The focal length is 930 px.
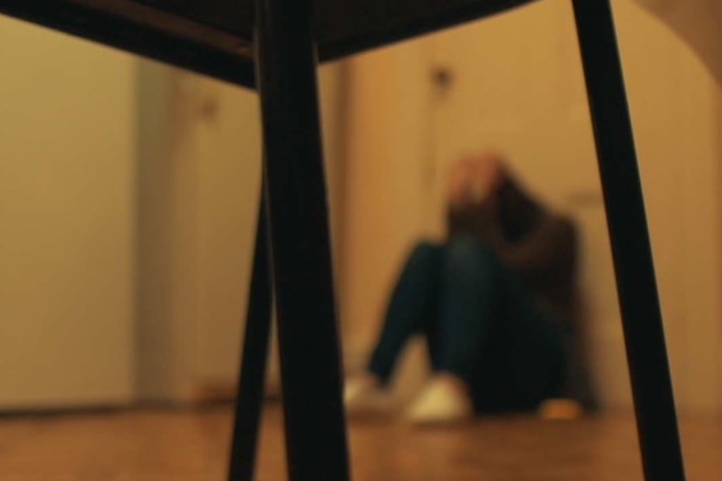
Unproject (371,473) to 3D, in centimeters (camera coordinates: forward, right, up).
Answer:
(116, 1, -29)

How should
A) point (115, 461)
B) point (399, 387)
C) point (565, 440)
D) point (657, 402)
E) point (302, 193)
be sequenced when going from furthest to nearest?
point (399, 387), point (565, 440), point (115, 461), point (657, 402), point (302, 193)

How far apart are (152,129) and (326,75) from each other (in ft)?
2.01

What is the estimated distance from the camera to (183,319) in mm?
2897

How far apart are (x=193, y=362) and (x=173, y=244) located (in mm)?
377

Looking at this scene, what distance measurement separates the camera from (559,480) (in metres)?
1.11

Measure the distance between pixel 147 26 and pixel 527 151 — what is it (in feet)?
7.79

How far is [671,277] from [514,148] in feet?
2.01

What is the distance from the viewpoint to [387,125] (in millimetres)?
3048

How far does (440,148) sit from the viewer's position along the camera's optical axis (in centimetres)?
295

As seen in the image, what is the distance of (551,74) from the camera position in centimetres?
283

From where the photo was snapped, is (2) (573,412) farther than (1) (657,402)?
Yes

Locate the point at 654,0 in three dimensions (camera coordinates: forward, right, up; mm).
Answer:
(810, 248, 203)

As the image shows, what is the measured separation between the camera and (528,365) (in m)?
2.43

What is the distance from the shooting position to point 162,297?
2880 millimetres

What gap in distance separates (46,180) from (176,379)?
0.82 metres

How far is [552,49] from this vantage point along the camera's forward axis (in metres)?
2.82

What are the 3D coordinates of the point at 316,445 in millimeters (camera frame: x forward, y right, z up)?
(301, -15, -67)

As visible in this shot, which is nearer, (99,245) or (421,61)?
(99,245)

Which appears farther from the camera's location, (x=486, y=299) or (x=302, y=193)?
(x=486, y=299)

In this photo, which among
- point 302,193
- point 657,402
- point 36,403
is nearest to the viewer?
point 302,193

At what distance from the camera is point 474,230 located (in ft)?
8.71

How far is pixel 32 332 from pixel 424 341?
1.06m
